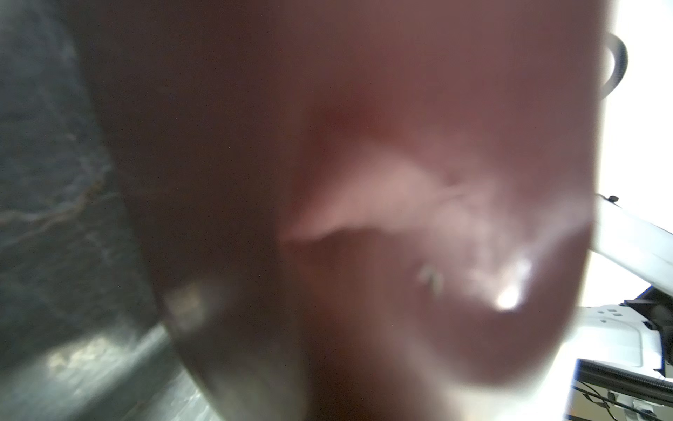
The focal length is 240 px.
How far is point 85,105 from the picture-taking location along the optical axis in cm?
5.3

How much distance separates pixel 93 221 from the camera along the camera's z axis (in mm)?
56

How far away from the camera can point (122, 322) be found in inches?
2.49

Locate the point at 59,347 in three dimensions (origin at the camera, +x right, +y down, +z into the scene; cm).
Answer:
(-6.2, 2.8, 5.3)

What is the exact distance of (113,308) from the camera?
0.200 feet

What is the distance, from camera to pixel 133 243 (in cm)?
6.4

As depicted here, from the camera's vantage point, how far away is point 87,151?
0.05 metres

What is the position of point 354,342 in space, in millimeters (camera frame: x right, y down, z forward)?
(5, 27, 53)

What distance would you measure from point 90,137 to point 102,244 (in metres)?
0.02

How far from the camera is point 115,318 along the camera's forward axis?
6.2cm

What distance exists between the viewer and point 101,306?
5.9 cm

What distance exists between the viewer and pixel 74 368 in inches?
2.17

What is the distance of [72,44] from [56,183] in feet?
0.09

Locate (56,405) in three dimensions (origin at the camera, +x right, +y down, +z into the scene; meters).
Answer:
(-0.063, 0.041, 0.053)

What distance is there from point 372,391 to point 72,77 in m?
0.09

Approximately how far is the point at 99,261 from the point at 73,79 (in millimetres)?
39
